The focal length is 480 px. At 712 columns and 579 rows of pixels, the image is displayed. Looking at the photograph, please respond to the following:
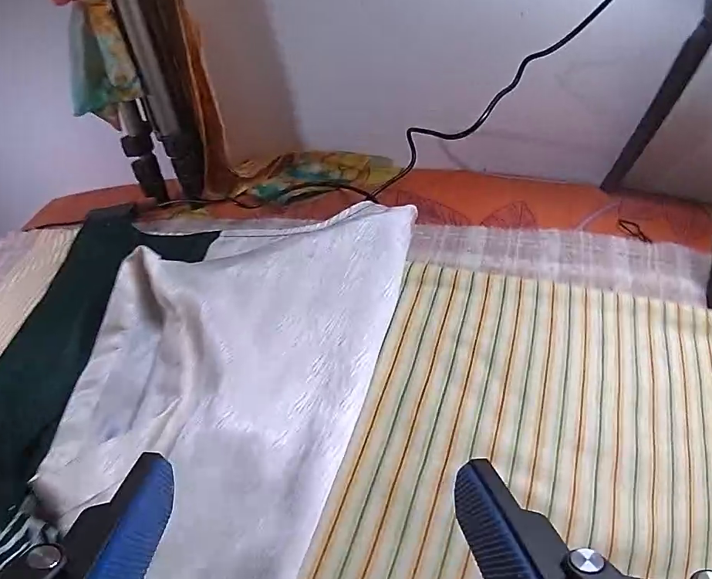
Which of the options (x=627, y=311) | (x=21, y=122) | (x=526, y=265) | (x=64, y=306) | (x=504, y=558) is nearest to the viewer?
(x=504, y=558)

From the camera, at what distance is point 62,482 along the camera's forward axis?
0.17m

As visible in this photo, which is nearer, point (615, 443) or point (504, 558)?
point (504, 558)

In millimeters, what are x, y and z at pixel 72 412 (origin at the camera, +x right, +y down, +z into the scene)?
(-160, 67, 231)

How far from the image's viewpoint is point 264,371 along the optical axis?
0.776 feet

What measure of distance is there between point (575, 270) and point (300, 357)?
0.532 feet

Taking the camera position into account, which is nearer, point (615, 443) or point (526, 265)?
point (615, 443)

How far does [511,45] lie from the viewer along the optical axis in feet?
0.91

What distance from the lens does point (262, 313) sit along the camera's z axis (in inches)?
10.57

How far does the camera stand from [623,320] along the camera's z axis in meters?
0.22

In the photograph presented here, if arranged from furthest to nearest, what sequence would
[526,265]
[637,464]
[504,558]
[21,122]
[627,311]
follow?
1. [21,122]
2. [526,265]
3. [627,311]
4. [637,464]
5. [504,558]

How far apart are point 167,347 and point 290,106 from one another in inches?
8.81

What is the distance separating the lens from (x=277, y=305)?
270 millimetres

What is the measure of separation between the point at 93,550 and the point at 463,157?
351 millimetres

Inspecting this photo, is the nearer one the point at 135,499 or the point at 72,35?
the point at 135,499

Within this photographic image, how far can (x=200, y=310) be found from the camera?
0.917 feet

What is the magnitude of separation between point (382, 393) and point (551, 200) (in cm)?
19.9

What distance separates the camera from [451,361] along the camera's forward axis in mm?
224

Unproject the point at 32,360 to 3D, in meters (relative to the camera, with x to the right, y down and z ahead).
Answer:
(-0.226, 0.045, 0.278)

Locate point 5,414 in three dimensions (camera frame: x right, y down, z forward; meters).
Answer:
(-0.229, 0.077, 0.246)

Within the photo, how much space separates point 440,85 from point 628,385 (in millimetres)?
235

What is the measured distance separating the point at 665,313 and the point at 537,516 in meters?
0.19

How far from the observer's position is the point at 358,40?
0.32 meters
